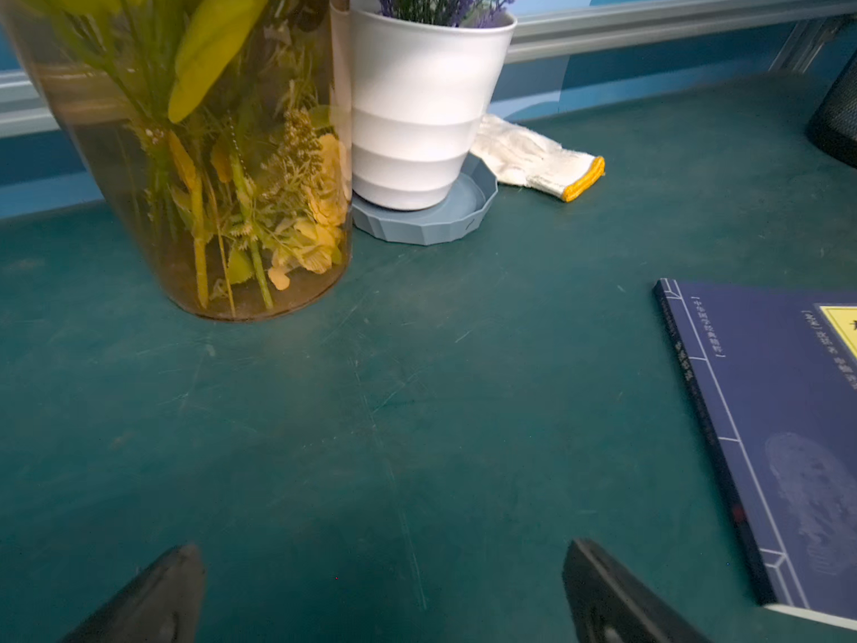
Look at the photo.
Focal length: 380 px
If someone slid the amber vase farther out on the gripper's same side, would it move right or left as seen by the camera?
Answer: left
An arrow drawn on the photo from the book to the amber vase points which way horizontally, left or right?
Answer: left
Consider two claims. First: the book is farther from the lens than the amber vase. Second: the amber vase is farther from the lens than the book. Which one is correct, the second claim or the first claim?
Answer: the first claim
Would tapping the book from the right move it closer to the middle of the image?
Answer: yes
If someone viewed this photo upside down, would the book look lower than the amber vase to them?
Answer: no
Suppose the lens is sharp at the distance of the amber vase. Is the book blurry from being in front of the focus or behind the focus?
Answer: behind the focus
